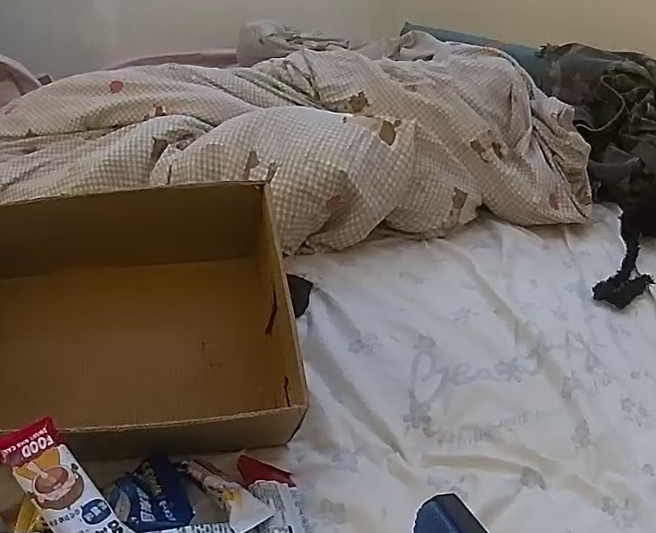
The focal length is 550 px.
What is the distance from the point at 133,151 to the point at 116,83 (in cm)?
18.3

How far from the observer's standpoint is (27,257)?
42.0 centimetres

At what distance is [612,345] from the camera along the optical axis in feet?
1.678

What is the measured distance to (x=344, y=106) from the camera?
79.3 centimetres

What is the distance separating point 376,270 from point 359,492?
0.313 metres

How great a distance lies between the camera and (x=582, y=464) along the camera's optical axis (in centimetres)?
36.2

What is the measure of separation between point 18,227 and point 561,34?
1.392m

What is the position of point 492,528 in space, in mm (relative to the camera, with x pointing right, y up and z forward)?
(116, -163, 323)

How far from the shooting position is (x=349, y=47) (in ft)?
4.667

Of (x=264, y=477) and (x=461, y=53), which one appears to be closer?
(x=264, y=477)

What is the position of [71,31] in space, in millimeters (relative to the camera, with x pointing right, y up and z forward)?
(-768, 787, 1527)

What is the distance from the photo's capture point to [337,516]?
33.5 cm

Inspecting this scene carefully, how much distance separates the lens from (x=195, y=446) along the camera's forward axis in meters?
0.346

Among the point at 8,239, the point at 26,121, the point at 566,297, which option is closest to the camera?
the point at 8,239

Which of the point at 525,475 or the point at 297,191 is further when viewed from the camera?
the point at 297,191

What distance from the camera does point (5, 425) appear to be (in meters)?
0.365

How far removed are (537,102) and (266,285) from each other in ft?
2.058

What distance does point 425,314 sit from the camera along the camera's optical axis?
1.773ft

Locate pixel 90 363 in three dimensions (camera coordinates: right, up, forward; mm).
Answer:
(-190, -77, 410)

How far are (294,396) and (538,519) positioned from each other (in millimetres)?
189

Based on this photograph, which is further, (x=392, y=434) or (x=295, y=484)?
(x=392, y=434)

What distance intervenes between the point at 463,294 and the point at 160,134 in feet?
1.440

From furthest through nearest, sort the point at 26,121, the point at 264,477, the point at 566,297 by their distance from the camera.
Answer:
the point at 26,121 > the point at 566,297 > the point at 264,477
